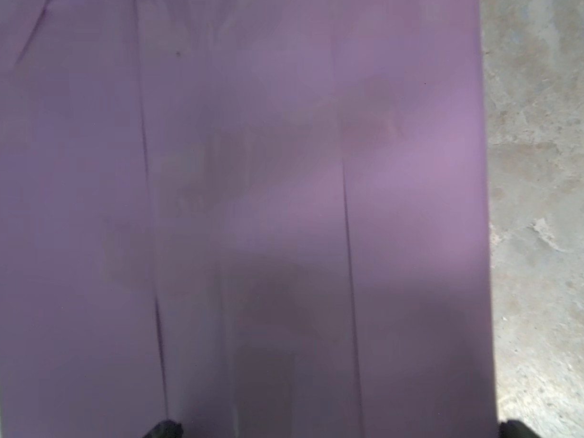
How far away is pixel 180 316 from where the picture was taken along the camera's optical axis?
103 mm

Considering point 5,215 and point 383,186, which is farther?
point 5,215

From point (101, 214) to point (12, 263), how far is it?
0.038 meters

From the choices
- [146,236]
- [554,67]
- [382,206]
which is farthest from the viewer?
[554,67]

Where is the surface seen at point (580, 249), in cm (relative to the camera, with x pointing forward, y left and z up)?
(17.4, -17.9, -1.7)

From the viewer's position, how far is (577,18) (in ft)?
0.603

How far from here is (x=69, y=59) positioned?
0.384 feet

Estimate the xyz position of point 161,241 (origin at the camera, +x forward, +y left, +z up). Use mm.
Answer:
(106, 40, -7)

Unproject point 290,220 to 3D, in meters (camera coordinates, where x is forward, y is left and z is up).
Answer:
(0.094, 0.000, -0.001)

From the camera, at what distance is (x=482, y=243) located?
0.079 m

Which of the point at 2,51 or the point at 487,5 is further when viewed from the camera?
the point at 487,5

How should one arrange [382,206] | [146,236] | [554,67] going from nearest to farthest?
[382,206]
[146,236]
[554,67]

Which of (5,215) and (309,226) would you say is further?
(5,215)

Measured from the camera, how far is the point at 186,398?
0.101m

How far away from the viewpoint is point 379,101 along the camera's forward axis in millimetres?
89

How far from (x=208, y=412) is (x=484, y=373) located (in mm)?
82

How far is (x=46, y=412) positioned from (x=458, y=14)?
0.564 ft

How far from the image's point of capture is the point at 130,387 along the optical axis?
10.7cm

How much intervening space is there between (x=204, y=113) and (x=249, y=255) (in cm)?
4.2

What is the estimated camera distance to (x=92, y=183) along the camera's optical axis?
0.114 metres

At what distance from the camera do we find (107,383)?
0.110m

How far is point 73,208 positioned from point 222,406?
77 mm
